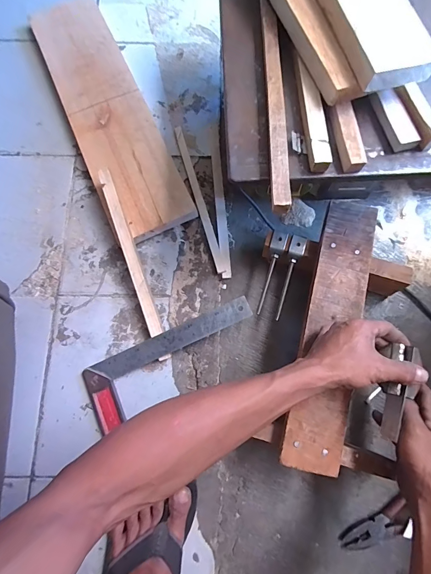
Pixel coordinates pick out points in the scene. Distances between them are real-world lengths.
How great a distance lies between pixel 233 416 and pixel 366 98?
42.0cm

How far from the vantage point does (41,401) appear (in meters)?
0.551

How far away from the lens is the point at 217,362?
575 millimetres

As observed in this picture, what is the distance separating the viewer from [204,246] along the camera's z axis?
627mm

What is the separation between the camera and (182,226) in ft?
2.082

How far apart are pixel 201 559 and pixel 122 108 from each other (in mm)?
822

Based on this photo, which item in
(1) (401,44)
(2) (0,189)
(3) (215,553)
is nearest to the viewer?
(1) (401,44)

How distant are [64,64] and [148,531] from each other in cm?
90.0

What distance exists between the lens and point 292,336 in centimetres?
57.1

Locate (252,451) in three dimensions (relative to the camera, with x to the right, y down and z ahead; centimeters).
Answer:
(6.3, 27.7, 53.7)

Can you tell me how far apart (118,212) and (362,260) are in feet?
1.381

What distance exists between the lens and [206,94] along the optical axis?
27.25 inches

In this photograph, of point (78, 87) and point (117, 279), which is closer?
point (117, 279)

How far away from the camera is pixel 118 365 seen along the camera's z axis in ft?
1.807

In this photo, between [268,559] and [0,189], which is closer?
[268,559]

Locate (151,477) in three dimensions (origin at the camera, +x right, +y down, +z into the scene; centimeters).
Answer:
(-5.5, 16.2, 27.6)

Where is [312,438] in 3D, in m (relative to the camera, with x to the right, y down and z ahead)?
(0.133, 0.208, 0.436)

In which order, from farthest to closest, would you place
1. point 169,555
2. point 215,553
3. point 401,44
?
1. point 215,553
2. point 169,555
3. point 401,44

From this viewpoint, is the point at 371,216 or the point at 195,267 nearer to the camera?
the point at 371,216

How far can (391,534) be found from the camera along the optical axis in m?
0.486

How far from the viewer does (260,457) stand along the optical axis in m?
0.535

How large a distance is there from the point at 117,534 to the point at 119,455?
1.040 feet

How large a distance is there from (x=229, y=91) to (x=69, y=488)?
47.4 cm
